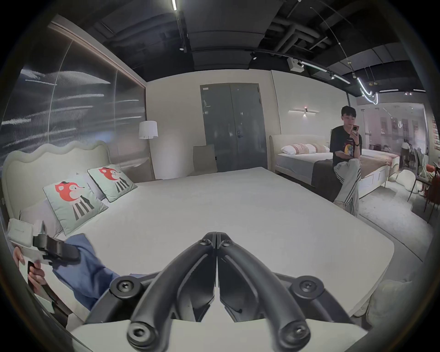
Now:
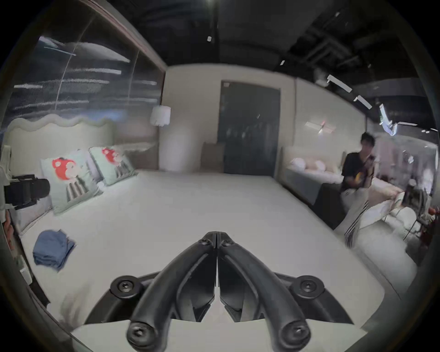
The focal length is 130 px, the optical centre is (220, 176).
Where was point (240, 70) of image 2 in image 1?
[216, 72]
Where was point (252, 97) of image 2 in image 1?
[232, 95]
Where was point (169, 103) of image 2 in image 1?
[154, 117]
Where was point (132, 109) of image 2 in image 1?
[120, 129]
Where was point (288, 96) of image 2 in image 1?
[267, 88]
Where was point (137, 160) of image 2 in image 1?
[134, 175]
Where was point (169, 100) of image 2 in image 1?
[153, 114]
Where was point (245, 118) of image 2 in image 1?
[229, 117]
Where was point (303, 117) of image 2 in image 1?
[285, 105]
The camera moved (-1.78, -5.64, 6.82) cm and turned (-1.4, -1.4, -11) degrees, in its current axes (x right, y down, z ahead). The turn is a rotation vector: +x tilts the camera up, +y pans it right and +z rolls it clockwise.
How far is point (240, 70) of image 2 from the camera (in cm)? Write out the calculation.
Match in image 1: (216, 72)
Lens distortion: too large to triangulate
Depth by eye ≈ 237.2 cm
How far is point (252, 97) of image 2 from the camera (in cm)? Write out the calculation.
Match in image 1: (232, 95)
Lens distortion: too large to triangulate
Depth by eye ≈ 255.8 cm
